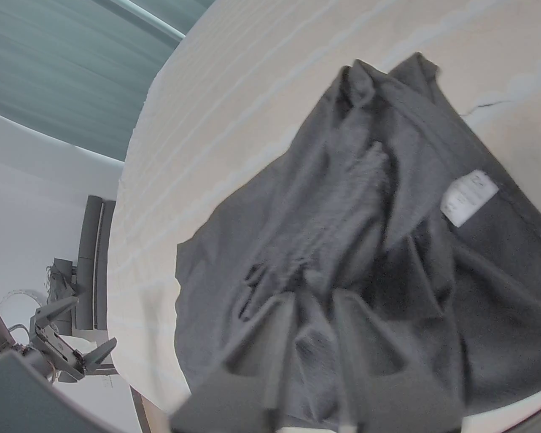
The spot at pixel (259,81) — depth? 24.5 cm
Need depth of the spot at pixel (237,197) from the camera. 20.0 cm
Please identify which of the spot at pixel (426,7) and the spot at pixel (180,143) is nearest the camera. The spot at pixel (426,7)
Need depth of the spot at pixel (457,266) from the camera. 7.9 cm
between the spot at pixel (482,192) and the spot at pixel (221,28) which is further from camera The spot at pixel (221,28)
